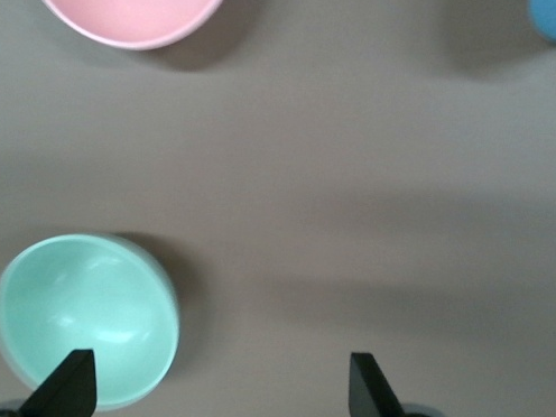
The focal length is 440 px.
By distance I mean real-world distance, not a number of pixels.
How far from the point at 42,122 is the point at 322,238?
0.234 metres

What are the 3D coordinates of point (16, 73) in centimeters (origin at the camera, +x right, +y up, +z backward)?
(-19.8, 10.2, -31.5)

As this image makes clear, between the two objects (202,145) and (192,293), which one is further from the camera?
(192,293)

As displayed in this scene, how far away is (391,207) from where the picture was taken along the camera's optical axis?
1.083 feet

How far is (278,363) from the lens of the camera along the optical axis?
362 mm

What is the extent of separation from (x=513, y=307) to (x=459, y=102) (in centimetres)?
16.5

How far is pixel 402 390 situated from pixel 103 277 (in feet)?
0.863

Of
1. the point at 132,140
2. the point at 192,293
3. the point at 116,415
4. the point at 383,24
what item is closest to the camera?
the point at 383,24

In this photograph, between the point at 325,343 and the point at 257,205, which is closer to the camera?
the point at 257,205

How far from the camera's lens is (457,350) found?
35.5 cm

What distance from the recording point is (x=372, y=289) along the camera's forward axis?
345 mm

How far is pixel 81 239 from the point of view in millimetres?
301

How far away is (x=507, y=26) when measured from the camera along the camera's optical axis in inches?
11.80

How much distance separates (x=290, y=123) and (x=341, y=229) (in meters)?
0.088

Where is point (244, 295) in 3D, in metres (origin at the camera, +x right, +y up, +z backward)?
(-0.027, -0.070, -0.350)

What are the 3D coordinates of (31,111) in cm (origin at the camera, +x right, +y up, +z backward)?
(-18.9, 7.5, -32.1)

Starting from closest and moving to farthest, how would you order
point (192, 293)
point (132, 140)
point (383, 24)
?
point (383, 24) < point (132, 140) < point (192, 293)

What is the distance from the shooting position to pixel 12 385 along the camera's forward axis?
377mm

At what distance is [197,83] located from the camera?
31.3 cm

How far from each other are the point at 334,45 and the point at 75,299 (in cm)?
28.4

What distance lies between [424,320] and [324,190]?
13.2cm

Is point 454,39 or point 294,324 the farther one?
point 294,324

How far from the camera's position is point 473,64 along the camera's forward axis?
306 millimetres
